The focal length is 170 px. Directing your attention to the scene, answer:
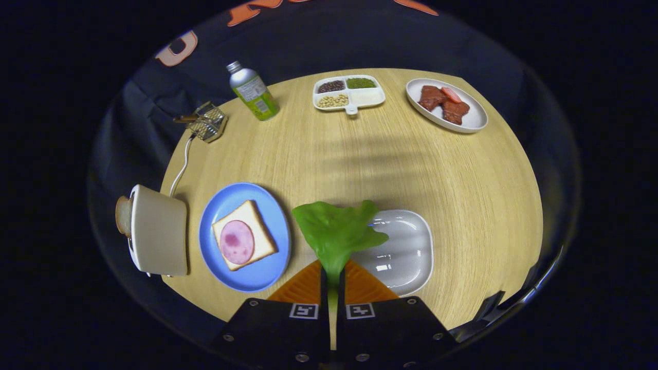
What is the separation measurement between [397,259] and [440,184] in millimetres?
148

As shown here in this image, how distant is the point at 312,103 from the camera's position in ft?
1.158

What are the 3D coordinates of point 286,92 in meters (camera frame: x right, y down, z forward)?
(-0.139, -0.332, 0.399)

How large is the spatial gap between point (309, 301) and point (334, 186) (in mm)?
203

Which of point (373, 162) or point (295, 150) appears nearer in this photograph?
point (373, 162)

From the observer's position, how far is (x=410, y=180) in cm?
24.3

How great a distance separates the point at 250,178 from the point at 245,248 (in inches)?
6.15

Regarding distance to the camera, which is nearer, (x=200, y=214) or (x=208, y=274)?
(x=208, y=274)

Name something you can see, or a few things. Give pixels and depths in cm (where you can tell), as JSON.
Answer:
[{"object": "small wire basket", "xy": [208, 122]}, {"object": "green bottle", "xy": [254, 91], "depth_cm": 26.3}, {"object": "clear tray", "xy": [406, 252]}, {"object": "white toaster", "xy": [159, 231]}, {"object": "bread slice", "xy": [123, 216]}, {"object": "round wooden table", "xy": [359, 164], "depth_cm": 26.9}]

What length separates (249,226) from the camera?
236mm

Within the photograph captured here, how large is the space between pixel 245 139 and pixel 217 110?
186mm

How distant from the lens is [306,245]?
0.783ft

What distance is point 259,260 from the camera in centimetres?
23.1

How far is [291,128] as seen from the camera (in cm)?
32.9

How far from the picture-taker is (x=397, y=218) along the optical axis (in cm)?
21.5

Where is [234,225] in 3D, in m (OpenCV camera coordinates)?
(-0.163, 0.064, 0.236)

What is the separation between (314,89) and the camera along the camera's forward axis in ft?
1.150

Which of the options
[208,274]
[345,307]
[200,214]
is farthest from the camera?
[200,214]
